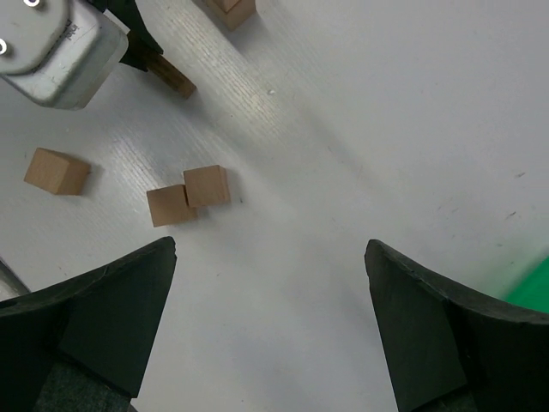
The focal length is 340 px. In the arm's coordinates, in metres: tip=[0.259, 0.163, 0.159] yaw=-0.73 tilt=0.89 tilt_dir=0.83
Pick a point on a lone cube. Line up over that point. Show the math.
Lone cube: pixel (56, 170)
Where the gripper would land: (275, 227)
Error right in the image ≈ -0.175 m
Error up in the image ≈ 0.047 m
Image right, in the arm's axes = (cos(yaw), sin(yaw)) = (cos(-0.73), sin(-0.73)) = (0.745, -0.667)
Image up, in the arm's axes = (-sin(yaw), cos(yaw)) = (0.667, 0.745)
Move = error right · image right + error up · image up = -0.175 · (0.745, -0.667) + 0.047 · (0.667, 0.745) = (-0.099, 0.152) m
Target = tip + move = (0.259, 0.163) + (-0.099, 0.152) = (0.160, 0.315) m
Distance to move = √((-0.099)² + 0.152²) = 0.181 m
Lined up already (within 0.02 m)? 0.181 ≥ 0.02, so no
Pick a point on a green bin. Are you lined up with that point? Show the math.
Green bin: pixel (532, 287)
Where the gripper would land: (275, 227)
Error right in the image ≈ 0.207 m
Error up in the image ≈ -0.048 m
Image right, in the arm's axes = (cos(yaw), sin(yaw)) = (cos(-0.73), sin(-0.73)) = (0.745, -0.667)
Image up, in the arm's axes = (-sin(yaw), cos(yaw)) = (0.667, 0.745)
Move = error right · image right + error up · image up = 0.207 · (0.745, -0.667) + (-0.048) · (0.667, 0.745) = (0.122, -0.174) m
Target = tip + move = (0.259, 0.163) + (0.122, -0.174) = (0.381, -0.011) m
Distance to move = √(0.122² + (-0.174)²) = 0.213 m
Lined up (within 0.02 m)? 0.213 ≥ 0.02, so no
